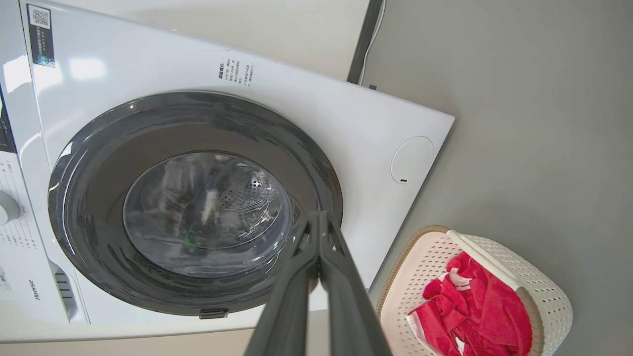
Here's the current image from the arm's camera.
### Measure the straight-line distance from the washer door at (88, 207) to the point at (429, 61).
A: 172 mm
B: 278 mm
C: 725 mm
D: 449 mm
C

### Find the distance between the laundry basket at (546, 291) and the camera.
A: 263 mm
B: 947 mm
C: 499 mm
A

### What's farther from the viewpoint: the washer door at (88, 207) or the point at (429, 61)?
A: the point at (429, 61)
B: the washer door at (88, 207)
A

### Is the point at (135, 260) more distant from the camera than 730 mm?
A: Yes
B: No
B

